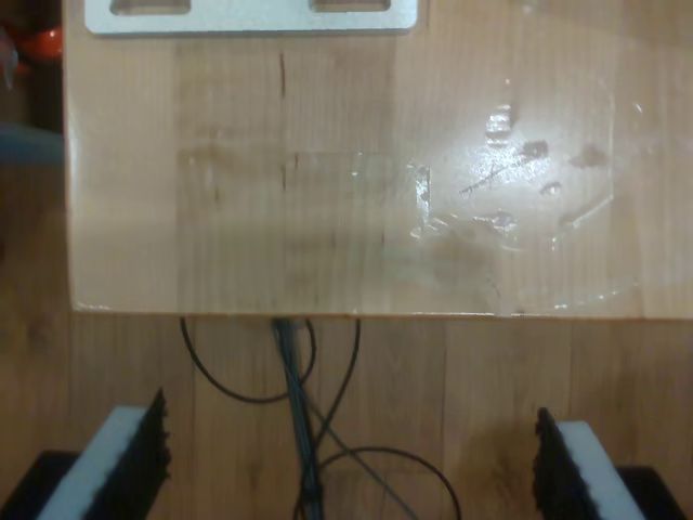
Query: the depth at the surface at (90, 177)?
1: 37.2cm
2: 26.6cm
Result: 2
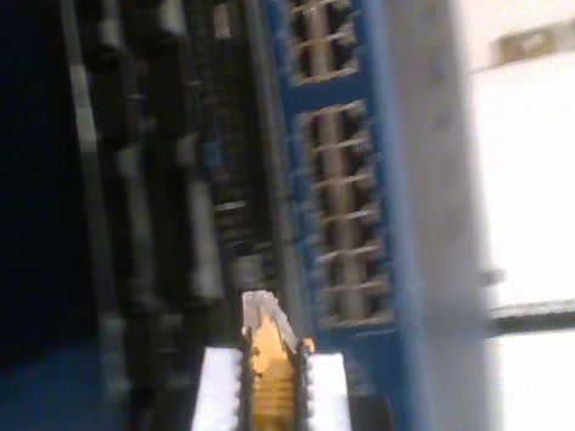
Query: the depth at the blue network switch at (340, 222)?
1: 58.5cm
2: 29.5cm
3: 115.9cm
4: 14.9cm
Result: 2
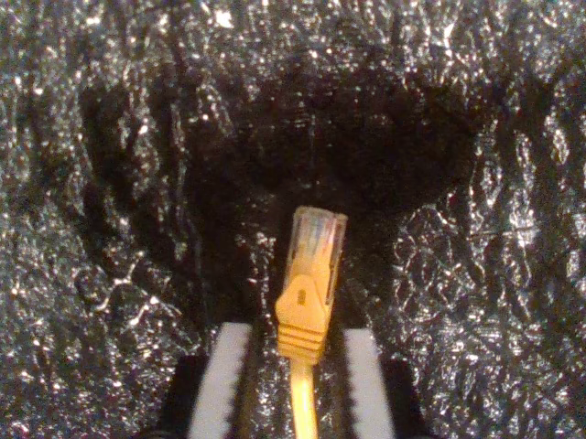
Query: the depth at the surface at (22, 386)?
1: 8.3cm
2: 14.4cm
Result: 2
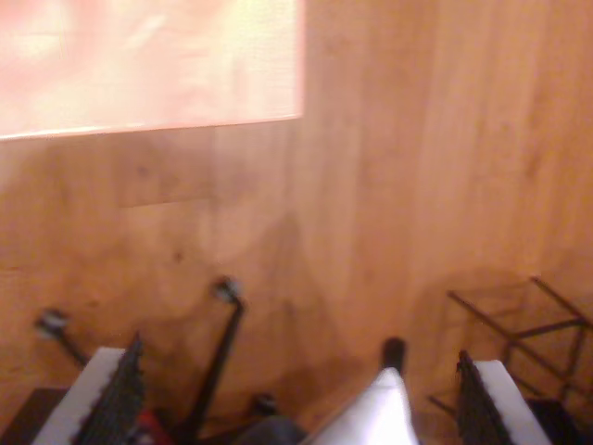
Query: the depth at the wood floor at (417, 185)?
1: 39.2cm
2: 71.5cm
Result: 1
